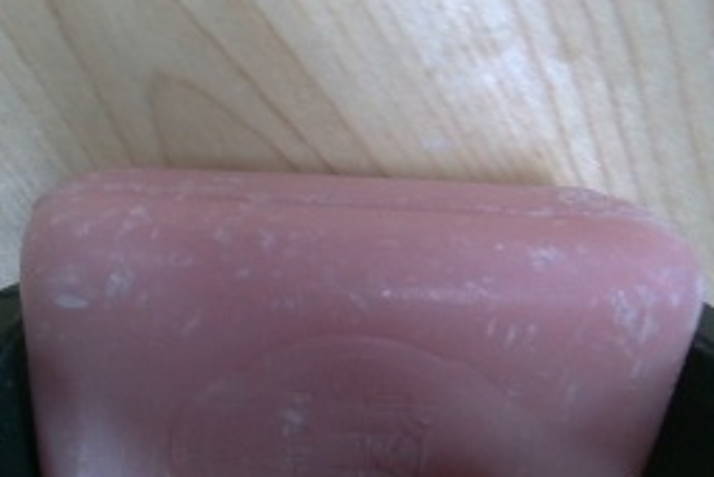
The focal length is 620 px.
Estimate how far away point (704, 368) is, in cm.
7.0
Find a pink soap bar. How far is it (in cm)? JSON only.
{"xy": [357, 362], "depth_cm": 6.4}
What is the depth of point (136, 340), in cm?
6.3
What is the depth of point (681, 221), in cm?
9.6
